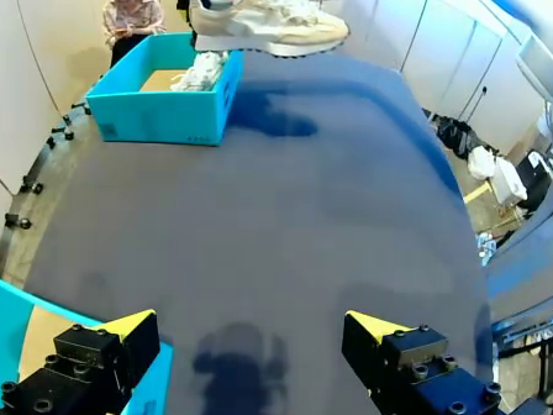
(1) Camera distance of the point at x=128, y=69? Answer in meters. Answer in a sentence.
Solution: It's about 0.557 meters away.
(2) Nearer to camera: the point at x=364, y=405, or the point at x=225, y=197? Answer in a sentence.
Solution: I'd say the point at x=364, y=405.
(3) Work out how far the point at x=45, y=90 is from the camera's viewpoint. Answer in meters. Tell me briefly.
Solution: 1.247 meters from the camera.
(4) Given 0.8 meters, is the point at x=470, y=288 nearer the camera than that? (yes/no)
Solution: yes
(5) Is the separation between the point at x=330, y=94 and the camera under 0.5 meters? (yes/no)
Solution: no
